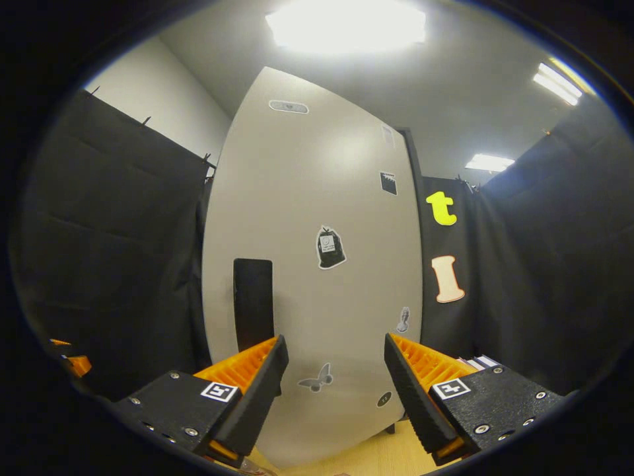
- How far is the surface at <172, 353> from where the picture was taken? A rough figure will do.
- 25 inches or so.
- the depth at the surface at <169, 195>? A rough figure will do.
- 33 inches, roughly.
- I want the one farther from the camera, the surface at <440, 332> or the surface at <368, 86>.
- The surface at <368, 86> is further.
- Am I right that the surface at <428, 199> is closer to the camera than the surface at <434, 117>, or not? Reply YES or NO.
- YES
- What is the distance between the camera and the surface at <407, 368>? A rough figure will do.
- Its depth is about 3 inches.
